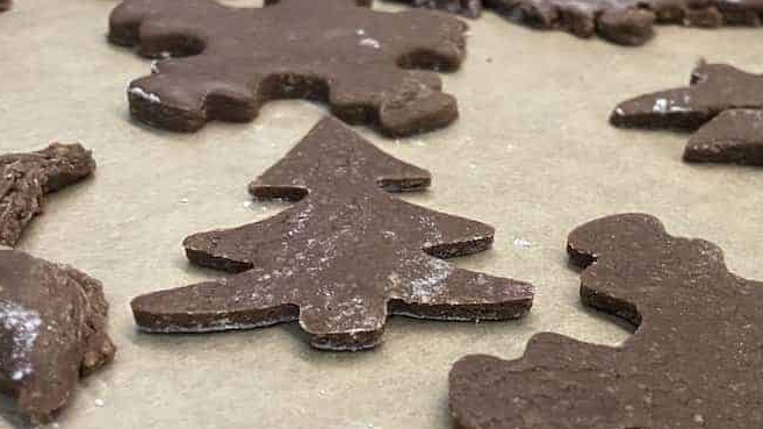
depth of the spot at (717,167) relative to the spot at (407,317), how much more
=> By about 5.7 centimetres.
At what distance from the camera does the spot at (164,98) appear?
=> The camera is 35.0 centimetres from the spot at (164,98).
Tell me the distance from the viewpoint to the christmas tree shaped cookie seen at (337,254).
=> That's 30.6 centimetres.
